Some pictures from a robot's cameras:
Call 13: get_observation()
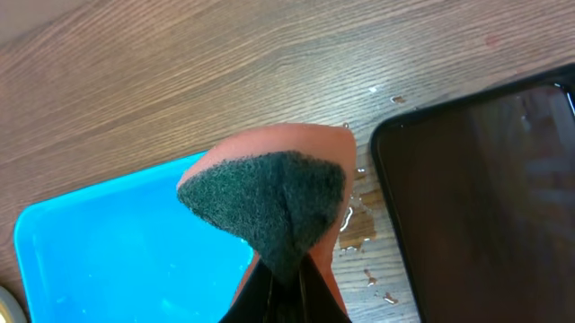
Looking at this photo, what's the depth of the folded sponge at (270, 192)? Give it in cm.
About 8.3 centimeters

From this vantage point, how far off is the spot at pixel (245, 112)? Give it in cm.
About 33.3 centimeters

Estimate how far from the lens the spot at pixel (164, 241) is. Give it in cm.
About 36.0 centimeters

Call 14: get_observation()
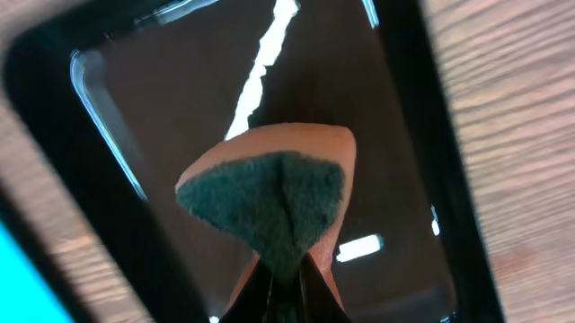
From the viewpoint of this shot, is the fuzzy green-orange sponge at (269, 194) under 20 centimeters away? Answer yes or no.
Yes

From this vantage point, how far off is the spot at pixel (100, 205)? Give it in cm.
About 15.9 centimeters

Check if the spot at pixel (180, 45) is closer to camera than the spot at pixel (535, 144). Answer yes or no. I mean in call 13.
No

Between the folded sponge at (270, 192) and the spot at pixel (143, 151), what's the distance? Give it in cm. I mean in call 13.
About 33.4 centimeters

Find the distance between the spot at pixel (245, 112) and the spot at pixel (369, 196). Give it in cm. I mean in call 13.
About 16.4 centimeters

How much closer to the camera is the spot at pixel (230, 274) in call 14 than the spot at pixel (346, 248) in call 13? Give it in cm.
10.8 centimeters

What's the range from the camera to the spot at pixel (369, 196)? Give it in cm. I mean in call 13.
About 30.2 centimeters

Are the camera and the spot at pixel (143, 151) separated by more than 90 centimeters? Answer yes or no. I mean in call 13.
No

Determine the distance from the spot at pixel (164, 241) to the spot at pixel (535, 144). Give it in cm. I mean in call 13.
About 40.6 centimeters

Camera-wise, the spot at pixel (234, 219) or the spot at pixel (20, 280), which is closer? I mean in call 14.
The spot at pixel (234, 219)

